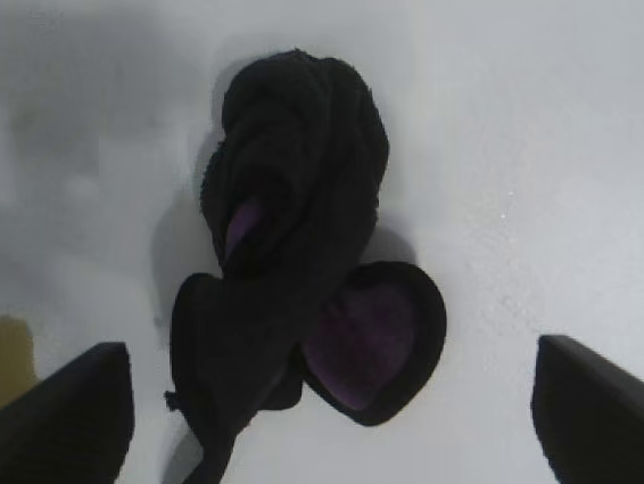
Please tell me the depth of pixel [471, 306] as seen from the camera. 7.4 inches
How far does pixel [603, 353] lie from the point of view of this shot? 7.3 inches
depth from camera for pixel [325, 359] 6.8 inches
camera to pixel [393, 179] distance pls 7.4 inches
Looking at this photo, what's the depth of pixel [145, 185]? 7.8 inches
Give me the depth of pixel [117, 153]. 7.8 inches
